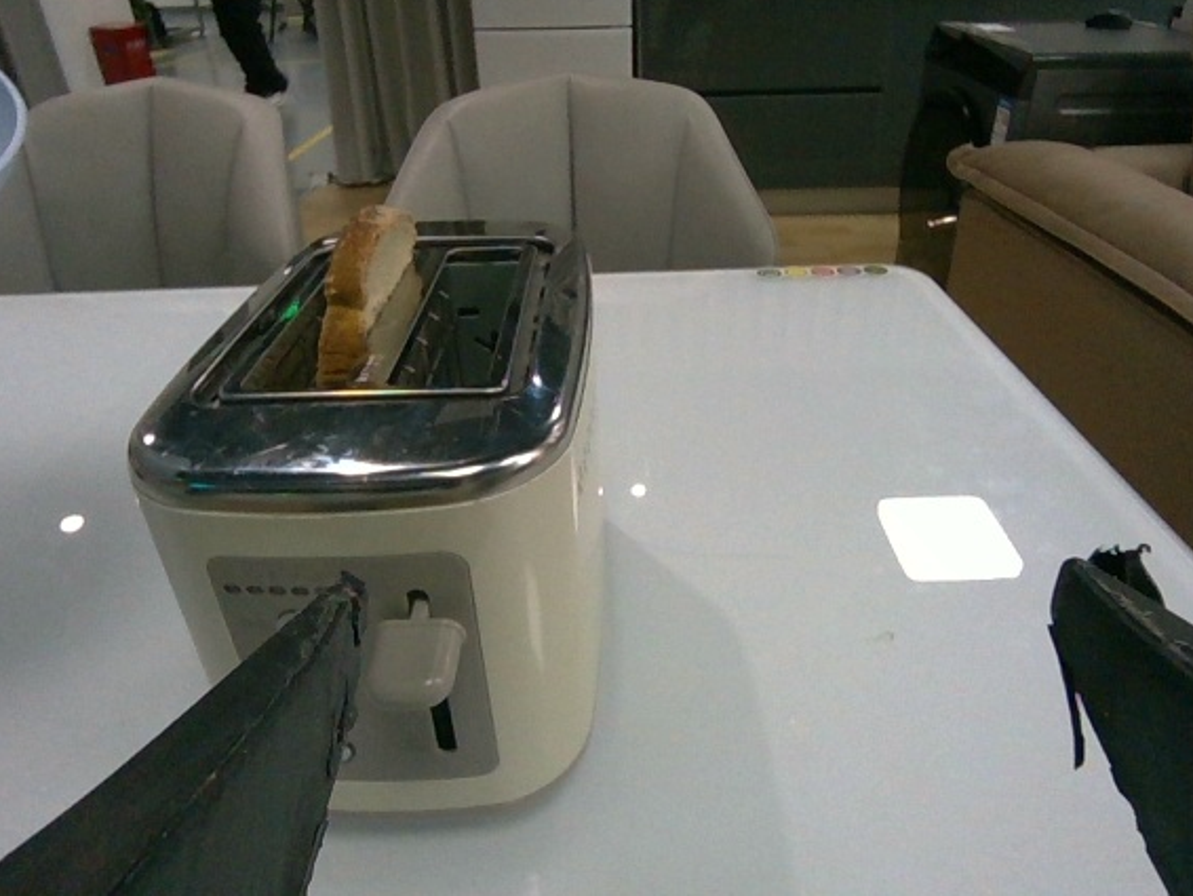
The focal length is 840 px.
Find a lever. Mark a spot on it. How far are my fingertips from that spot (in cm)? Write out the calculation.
Where the fingertips would meet: at (671, 588), depth ~ 10.0 cm
Lever: at (418, 654), depth ~ 25.3 cm
Ahead = object depth - fingertip depth = 25.3 - 10.0 = 15.3 cm
Right of the fingertips ~ -6.4 cm
Down from the fingertips ~ 5.4 cm
Total distance = sqrt(ahead**2 + right**2 + down**2) = sqrt(15.3**2 + (-6.4)**2 + 5.4**2) = 17.4 cm
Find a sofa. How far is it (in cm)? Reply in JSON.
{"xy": [1130, 222], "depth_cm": 120.2}
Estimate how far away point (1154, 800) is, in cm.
8.4
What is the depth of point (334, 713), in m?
0.09
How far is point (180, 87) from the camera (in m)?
1.04
